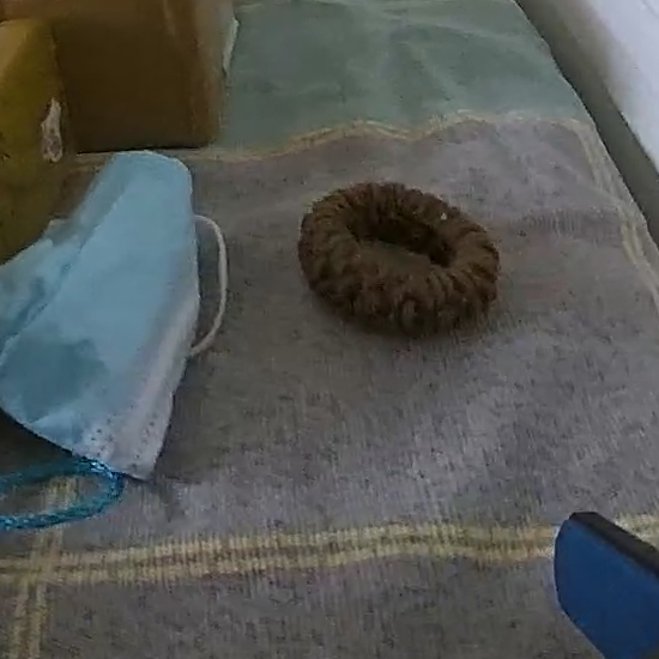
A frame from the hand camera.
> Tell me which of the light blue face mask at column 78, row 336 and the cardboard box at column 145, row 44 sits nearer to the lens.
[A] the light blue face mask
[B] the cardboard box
A
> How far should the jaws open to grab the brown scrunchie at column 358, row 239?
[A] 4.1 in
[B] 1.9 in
B
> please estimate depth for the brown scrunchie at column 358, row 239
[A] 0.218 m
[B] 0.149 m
A
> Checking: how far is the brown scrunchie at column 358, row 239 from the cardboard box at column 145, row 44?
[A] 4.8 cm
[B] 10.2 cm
B
